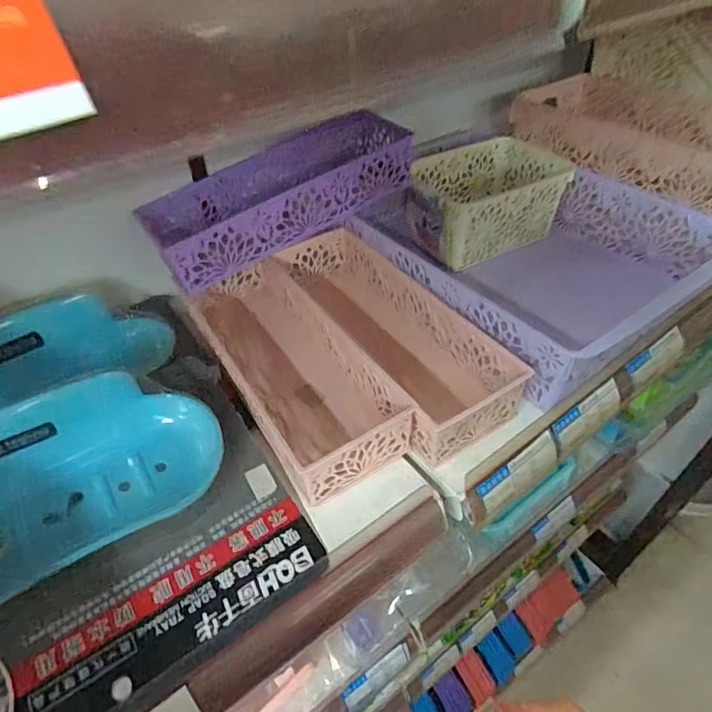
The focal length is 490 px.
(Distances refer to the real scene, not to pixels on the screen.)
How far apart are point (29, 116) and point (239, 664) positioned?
29.7 cm

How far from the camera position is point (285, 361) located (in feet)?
1.406

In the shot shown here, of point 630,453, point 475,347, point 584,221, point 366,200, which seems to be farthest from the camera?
point 630,453

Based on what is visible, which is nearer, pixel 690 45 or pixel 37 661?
pixel 37 661

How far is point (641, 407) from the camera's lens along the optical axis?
24.24 inches

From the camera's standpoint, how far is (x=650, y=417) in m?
0.639

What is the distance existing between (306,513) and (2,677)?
0.181 metres

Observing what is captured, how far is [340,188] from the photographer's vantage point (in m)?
0.446

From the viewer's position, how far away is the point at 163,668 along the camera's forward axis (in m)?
0.269

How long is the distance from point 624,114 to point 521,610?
92.5 cm

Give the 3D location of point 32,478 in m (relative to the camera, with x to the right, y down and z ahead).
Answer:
(-0.214, 0.081, 0.325)

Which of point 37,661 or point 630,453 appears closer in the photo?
point 37,661

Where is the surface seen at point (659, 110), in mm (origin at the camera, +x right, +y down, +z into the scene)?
(336, -272, 543)

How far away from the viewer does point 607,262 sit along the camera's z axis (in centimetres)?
52.6

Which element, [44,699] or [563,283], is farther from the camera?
[563,283]

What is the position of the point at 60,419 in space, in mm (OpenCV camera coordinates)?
(-206, 44, 342)

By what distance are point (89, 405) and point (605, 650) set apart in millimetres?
1359

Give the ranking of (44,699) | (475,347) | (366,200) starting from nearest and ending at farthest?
(44,699)
(475,347)
(366,200)

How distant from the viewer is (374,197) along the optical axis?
47.7 cm

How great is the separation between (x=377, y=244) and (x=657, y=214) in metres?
0.272

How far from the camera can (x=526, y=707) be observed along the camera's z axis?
406mm

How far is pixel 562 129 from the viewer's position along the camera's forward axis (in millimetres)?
535

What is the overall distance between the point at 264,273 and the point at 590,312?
0.368 meters
